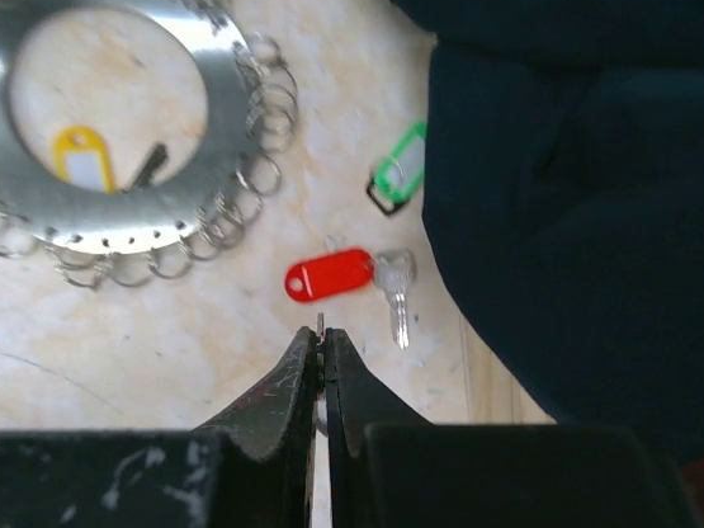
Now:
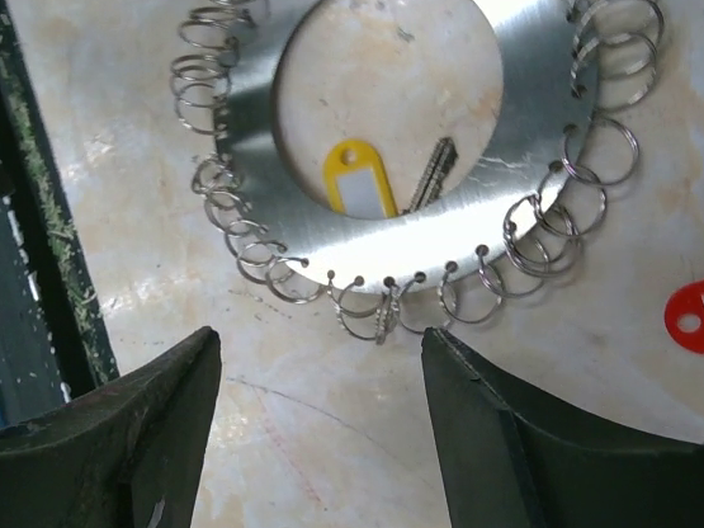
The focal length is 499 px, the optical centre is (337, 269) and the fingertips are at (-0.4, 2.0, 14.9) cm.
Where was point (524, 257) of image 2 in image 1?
[209, 233]
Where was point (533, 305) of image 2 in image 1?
[210, 268]
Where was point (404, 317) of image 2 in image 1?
[114, 272]
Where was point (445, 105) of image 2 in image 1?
[162, 121]
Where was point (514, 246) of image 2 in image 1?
[204, 225]
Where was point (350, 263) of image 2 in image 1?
[73, 224]
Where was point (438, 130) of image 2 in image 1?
[154, 136]
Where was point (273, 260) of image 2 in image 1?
out of view
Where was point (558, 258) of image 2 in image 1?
[229, 237]
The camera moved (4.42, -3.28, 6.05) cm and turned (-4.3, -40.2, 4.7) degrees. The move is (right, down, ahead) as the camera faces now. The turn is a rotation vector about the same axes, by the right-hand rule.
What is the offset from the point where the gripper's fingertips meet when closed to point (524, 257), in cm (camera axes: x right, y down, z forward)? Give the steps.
Match in image 1: (209, 233)
Lens distortion: small
Without the rotation = (209, 233) rotated by (4.3, 40.2, -4.7) degrees = (574, 185)
Parallax in y = 185 - 257 = -72 px
Pixels from centre = 185 - 269 = -84 px
Depth = (focal length * move down - pixels from centre * move ahead) / parallax = (499 * (-3.28) - (-84) * 6.05) / (-72) = (-1636.72 - (-508.2)) / (-72) = -1128.52 / (-72) = 15.7 cm
Right of the camera = (x - centre x) * depth / focal length = (524 - 337) * 15.7 / 499 = 5.9 cm
Down from the camera = (y - centre y) * depth / focal length = (257 - 269) * 15.7 / 499 = -0.4 cm
From the fingertips = (right, down, depth) - fingertips = (5.9, -0.4, 15.7) - (-0.4, 2.0, 14.9) = (6.3, -2.4, 0.8) cm
Is that point where the fingertips would close? no
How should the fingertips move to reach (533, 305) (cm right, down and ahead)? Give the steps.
Match in image 1: (210, 268)
Lens distortion: small
Without the rotation = (210, 268) rotated by (4.3, 40.2, -4.7) degrees = (578, 223)
Parallax in y = 223 - 305 = -82 px
Pixels from centre = 223 - 269 = -46 px
Depth = (focal length * move down - pixels from centre * move ahead) / parallax = (499 * (-3.28) - (-46) * 6.05) / (-82) = (-1636.72 - (-278.3)) / (-82) = -1358.42 / (-82) = 16.6 cm
Right of the camera = (x - centre x) * depth / focal length = (533 - 337) * 16.6 / 499 = 6.5 cm
Down from the camera = (y - centre y) * depth / focal length = (305 - 269) * 16.6 / 499 = 1.2 cm
From the fingertips = (right, down, depth) - fingertips = (6.5, 1.2, 16.6) - (-0.4, 2.0, 14.9) = (6.9, -0.8, 1.7) cm
Is that point where the fingertips would close? no
